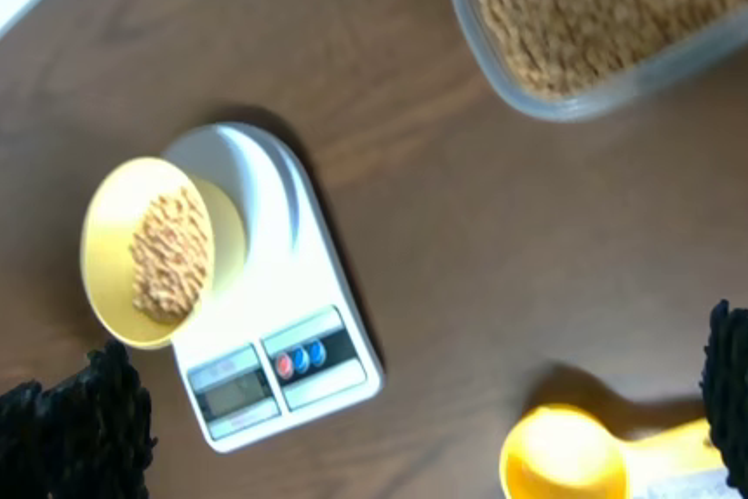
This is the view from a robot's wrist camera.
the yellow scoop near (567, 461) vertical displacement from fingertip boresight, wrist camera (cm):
19.1 down
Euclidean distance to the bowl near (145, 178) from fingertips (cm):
34.3
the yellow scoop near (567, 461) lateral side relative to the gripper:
right
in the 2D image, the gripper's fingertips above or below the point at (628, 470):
above
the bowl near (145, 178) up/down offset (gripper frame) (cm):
8.5 down
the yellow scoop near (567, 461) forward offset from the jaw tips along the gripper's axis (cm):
14.2
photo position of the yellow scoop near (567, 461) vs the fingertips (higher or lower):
lower
